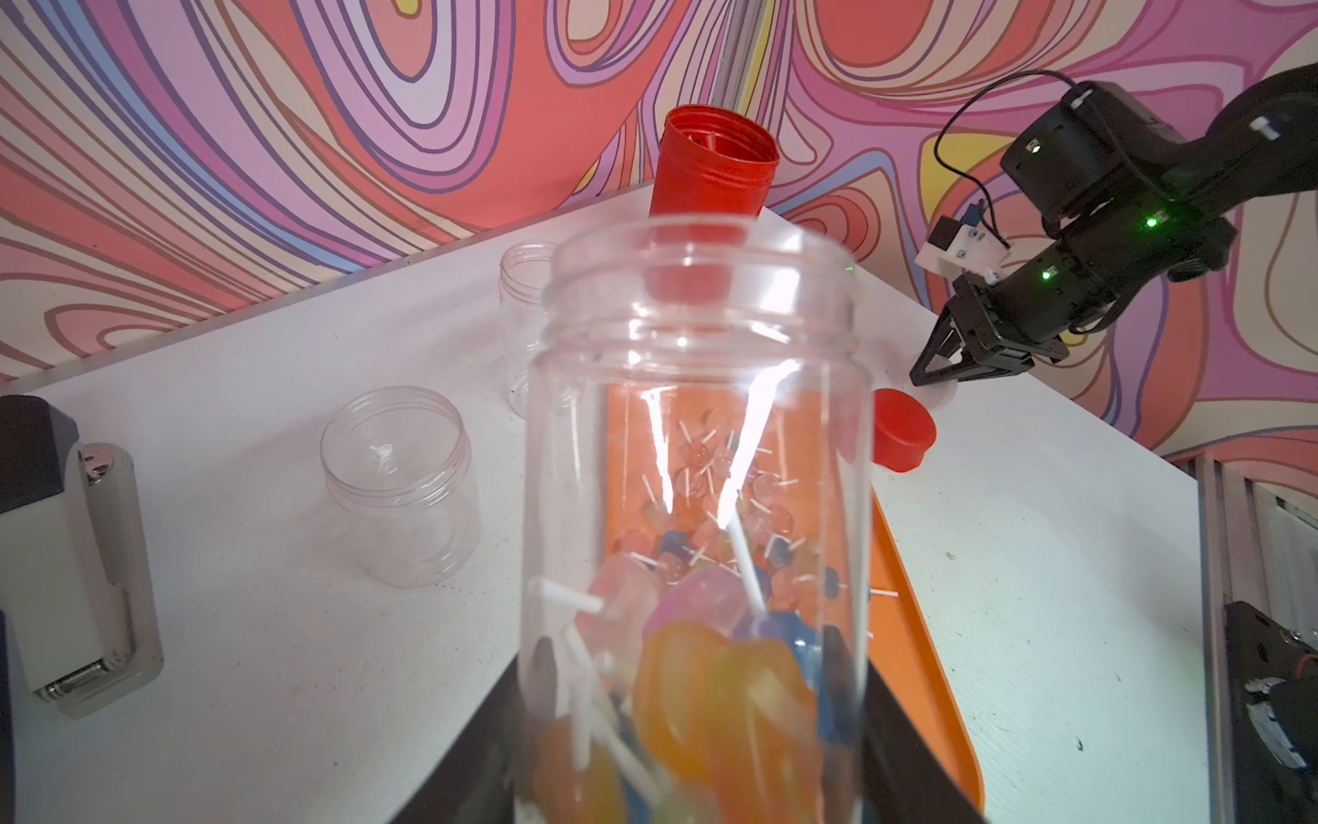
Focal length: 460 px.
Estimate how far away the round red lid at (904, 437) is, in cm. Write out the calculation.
Physical size ≈ 6.9 cm
Edge pixels: (904, 471), (905, 393)
Size in pixels = √((905 - 904)² + (471 - 393)²) = 78 px
Depth = focal length × physical size / size in pixels = 460 × 6.9 / 78 = 40.7 cm
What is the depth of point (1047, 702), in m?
0.308
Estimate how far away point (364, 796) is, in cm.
21.5
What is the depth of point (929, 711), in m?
0.286
